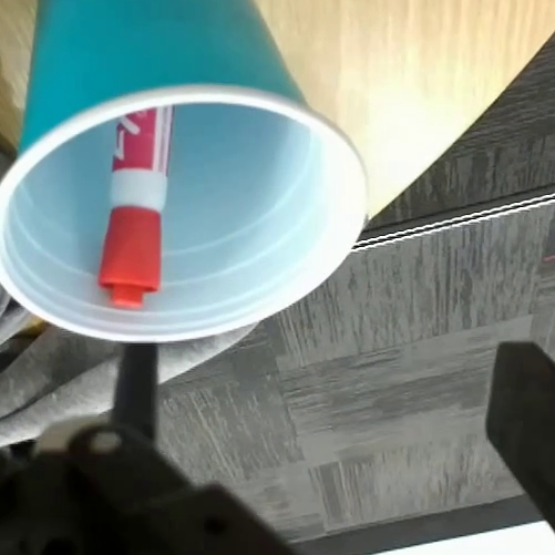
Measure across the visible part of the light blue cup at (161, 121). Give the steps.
Physical size ~ 8.2 cm
Opposite edges: (29, 91), (363, 168)
Size in the image = sqrt((363 - 29)**2 + (168 - 91)**2) = 343 px
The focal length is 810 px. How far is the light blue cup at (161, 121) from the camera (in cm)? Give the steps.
Depth = focal length * physical size / size in the image = 810 * 8.2 / 343 = 19.4 cm
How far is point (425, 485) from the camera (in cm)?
273.4
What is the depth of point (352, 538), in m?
3.069
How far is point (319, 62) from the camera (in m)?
0.307
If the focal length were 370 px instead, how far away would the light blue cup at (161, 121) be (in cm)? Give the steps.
Depth = focal length * physical size / size in the image = 370 * 8.2 / 343 = 8.8 cm
